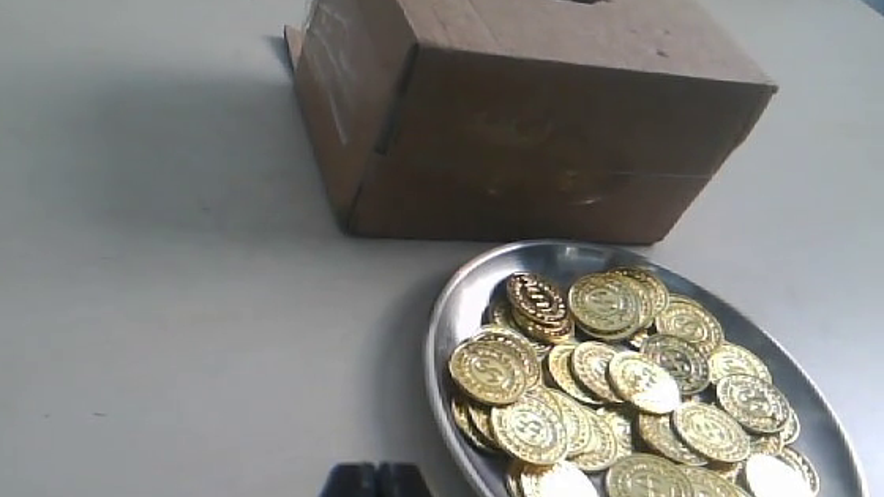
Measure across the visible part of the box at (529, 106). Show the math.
Real span: about 23.5 cm
Edges: (302, 106), (764, 106)
Span in the image = 764 - 302 = 462 px
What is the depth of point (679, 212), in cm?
42.9
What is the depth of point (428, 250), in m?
0.391
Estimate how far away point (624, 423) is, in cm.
34.2
